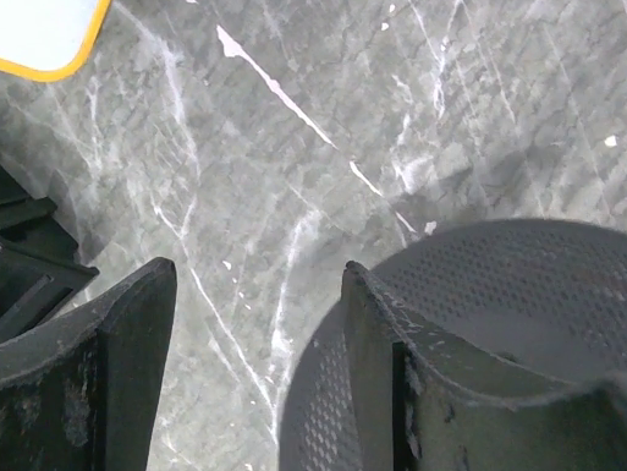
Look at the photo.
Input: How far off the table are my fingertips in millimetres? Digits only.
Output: 181
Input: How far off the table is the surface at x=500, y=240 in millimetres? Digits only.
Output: 65
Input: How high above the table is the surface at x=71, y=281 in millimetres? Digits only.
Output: 39
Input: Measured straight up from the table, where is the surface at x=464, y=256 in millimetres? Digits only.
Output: 66
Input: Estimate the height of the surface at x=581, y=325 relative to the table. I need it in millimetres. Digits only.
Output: 85
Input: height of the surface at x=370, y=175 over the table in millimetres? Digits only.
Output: 0
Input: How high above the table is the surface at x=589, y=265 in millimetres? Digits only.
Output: 76
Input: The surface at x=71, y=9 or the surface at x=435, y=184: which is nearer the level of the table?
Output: surface at x=435, y=184
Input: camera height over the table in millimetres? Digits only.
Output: 324
